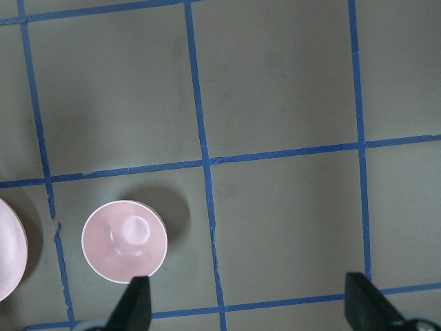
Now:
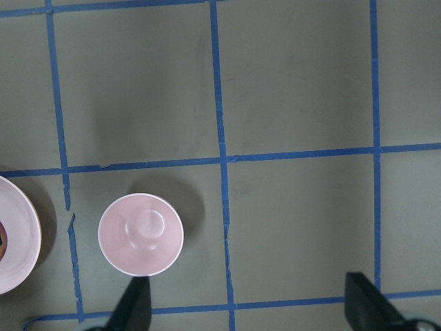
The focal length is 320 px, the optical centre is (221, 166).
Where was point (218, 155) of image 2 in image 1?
[200, 158]
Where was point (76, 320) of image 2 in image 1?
[68, 327]
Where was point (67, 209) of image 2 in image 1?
[53, 219]
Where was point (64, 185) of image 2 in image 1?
[48, 195]
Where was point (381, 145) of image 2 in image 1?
[365, 140]
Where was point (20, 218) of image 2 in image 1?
[6, 229]
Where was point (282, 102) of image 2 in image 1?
[263, 101]
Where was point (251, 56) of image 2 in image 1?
[229, 56]
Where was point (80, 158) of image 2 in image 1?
[62, 167]
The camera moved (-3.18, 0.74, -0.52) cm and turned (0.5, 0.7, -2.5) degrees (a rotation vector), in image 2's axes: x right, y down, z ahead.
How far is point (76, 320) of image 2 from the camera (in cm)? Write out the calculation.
Match in image 1: (68, 327)
Lens distortion: small
Corrected for the turn = (68, 327) rotated by (-0.5, -0.7, 2.5) degrees = (55, 325)
Parallax in x = 55 - 76 = -21 px
Pixels from centre = 55 - 221 = -166 px
Depth = (focal length · move right - pixels from centre · move ahead) / parallax = (320 · (-3.18) - (-166) · (-0.52)) / (-21) = (-1017.6 - 86.32) / (-21) = -1103.92 / (-21) = 52.6 cm
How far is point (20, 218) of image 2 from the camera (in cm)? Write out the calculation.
Match in image 1: (6, 229)
Lens distortion: small
Corrected for the turn = (6, 229) rotated by (-0.5, -0.7, 2.5) degrees = (-3, 223)
Parallax in x = -3 - 20 = -23 px
Pixels from centre = -3 - 221 = -224 px
Depth = (focal length · move right - pixels from centre · move ahead) / parallax = (320 · (-3.18) - (-224) · (-0.52)) / (-23) = (-1017.6 - 116.48) / (-23) = -1134.08 / (-23) = 49.3 cm
